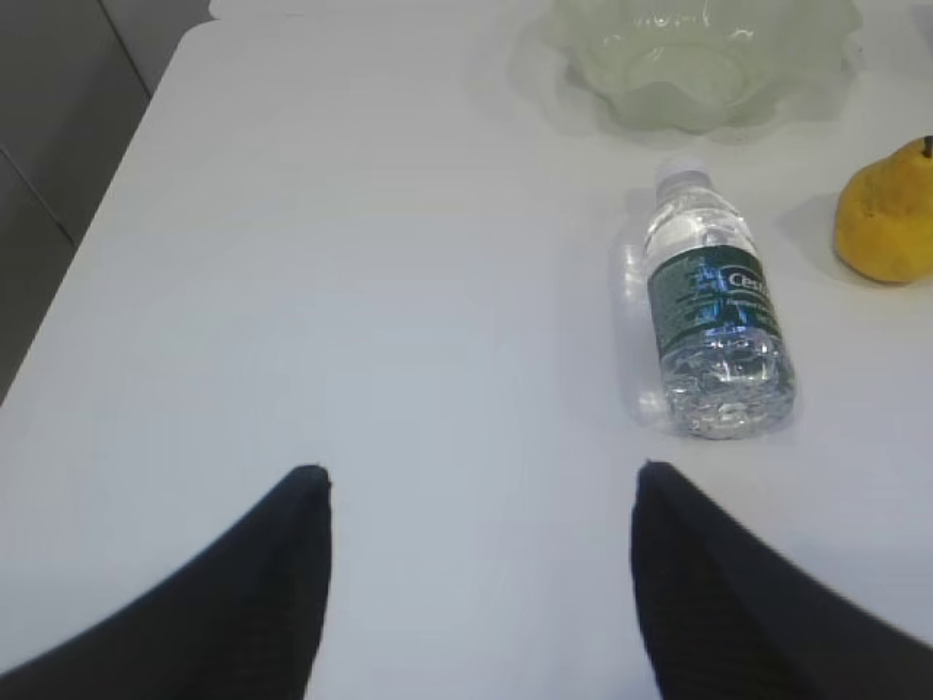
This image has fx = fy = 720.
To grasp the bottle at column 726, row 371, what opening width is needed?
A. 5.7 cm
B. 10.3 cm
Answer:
A
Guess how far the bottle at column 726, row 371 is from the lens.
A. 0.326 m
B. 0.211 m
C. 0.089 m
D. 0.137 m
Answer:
A
